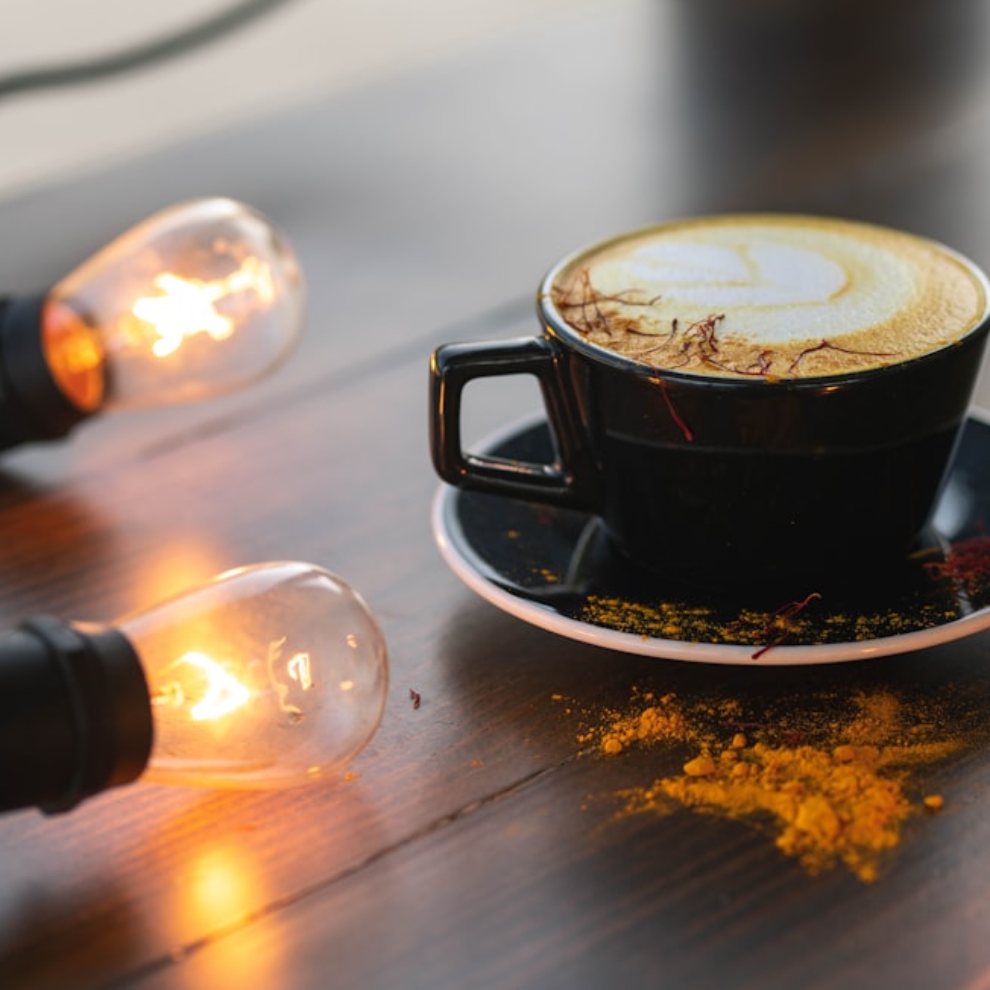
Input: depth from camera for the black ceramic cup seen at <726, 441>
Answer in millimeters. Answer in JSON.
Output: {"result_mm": 549}
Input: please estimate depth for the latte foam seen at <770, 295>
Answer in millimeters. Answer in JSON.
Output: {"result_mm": 582}
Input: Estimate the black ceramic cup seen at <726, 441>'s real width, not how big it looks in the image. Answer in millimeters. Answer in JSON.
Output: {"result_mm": 80}
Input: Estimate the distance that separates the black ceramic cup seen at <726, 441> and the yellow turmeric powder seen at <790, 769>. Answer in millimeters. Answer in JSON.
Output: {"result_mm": 71}
